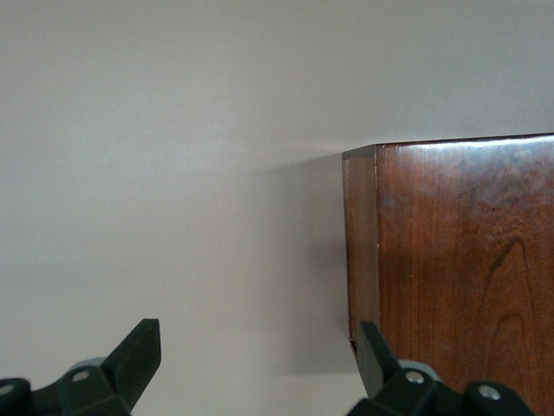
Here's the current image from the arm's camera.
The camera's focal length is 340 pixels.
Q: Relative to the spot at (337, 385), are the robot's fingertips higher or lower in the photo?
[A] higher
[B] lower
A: A
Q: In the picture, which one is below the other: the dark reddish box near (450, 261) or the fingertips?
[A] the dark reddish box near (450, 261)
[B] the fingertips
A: B
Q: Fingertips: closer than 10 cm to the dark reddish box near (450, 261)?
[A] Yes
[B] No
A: B
